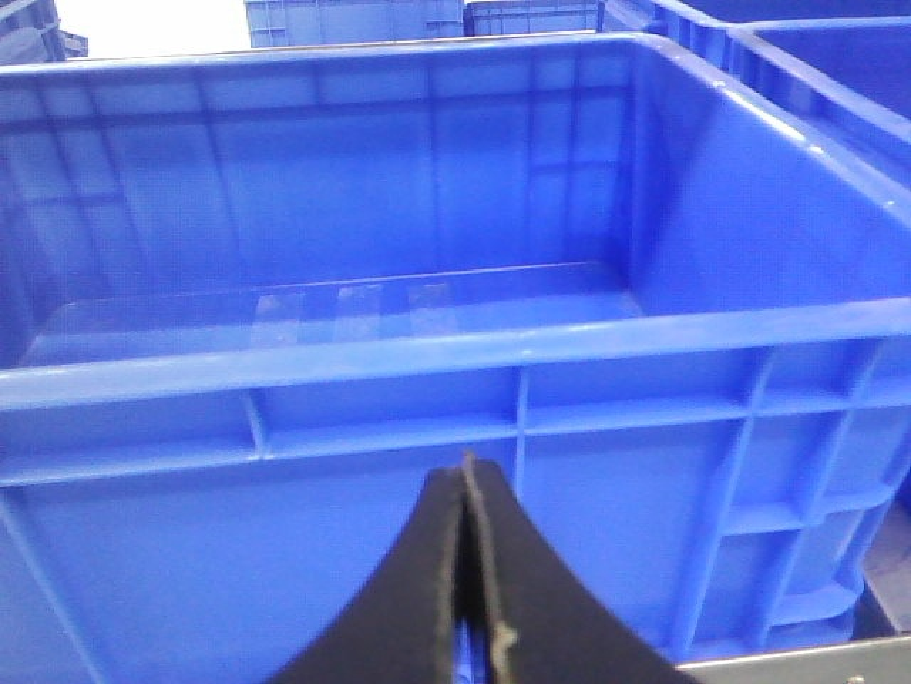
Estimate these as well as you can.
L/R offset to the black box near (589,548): not in this picture
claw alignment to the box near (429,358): 9 mm left; 3 mm up
